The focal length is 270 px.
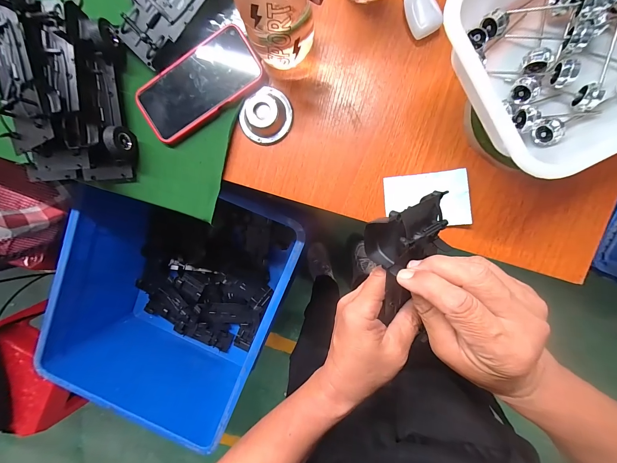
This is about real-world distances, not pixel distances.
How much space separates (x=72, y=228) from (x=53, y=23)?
0.42m

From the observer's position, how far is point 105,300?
30.57 inches

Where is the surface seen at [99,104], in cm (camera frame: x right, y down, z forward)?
(-27.2, -16.5, 34.9)

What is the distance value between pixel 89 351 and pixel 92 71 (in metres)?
0.79

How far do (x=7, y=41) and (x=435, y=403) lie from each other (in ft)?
2.17

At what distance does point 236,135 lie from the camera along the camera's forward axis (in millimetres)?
366

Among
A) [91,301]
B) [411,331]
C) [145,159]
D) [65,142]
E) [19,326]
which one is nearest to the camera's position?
[411,331]

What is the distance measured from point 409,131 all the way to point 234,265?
2.003 feet

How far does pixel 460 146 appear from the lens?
342 millimetres

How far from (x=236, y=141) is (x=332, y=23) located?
0.637ft

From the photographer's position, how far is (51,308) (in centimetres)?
62.2

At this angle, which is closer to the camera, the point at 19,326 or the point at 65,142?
the point at 65,142

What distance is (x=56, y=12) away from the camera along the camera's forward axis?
1.011 ft

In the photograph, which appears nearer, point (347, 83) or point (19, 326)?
point (347, 83)

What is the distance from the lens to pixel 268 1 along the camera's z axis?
0.23 meters

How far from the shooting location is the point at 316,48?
1.143 ft

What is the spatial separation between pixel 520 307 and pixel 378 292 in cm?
9.1

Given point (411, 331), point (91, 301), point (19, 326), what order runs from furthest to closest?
point (19, 326), point (91, 301), point (411, 331)

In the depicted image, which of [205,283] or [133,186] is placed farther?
[205,283]

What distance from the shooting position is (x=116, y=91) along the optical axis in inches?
13.89

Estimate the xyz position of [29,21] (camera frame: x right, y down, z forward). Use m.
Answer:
(-0.317, -0.237, 0.304)

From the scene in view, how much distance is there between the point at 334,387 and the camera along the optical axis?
0.22m

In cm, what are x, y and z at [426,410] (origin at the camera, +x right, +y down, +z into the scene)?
(14.6, 22.0, 33.1)
